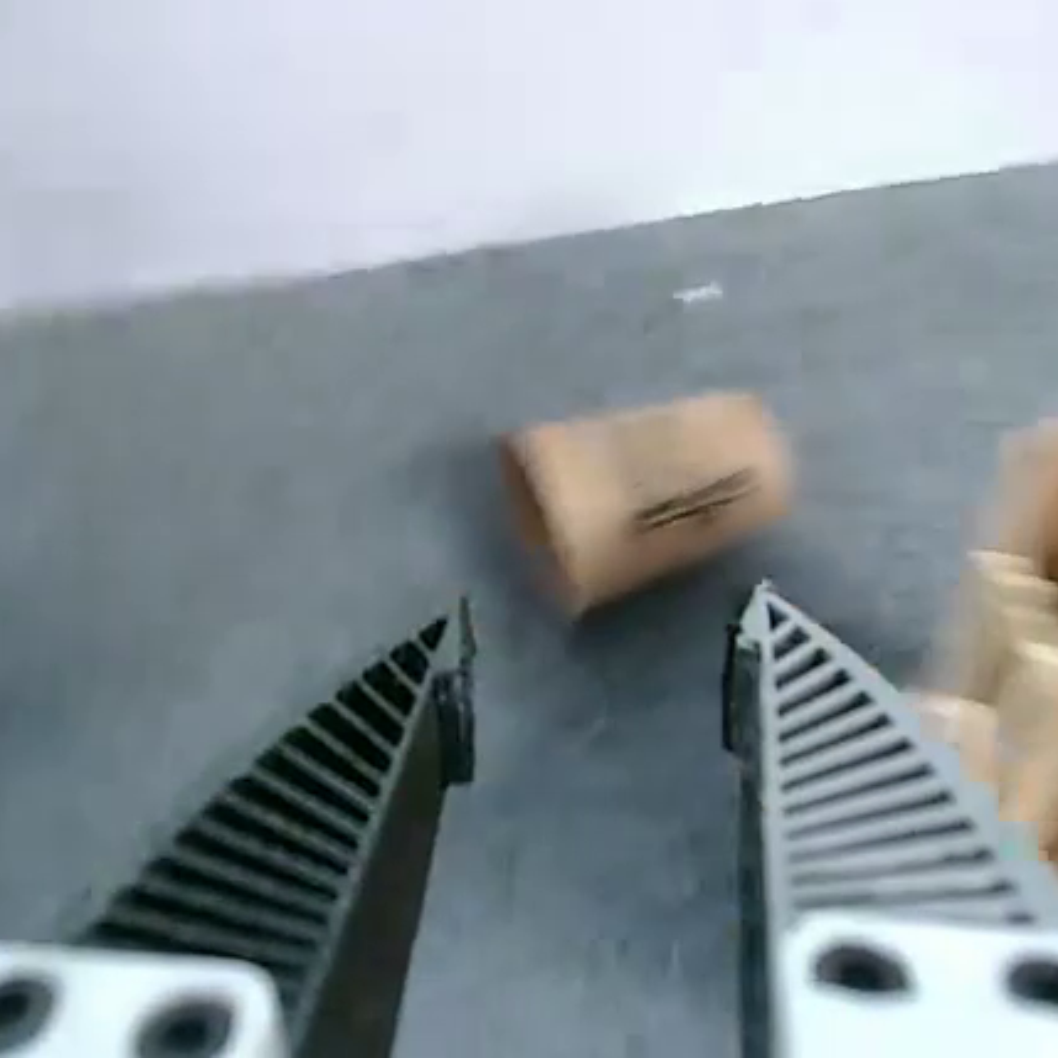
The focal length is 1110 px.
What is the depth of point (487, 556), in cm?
42.4
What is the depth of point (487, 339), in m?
0.486
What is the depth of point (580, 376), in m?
0.469
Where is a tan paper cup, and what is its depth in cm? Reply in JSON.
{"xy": [627, 496], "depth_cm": 37.0}
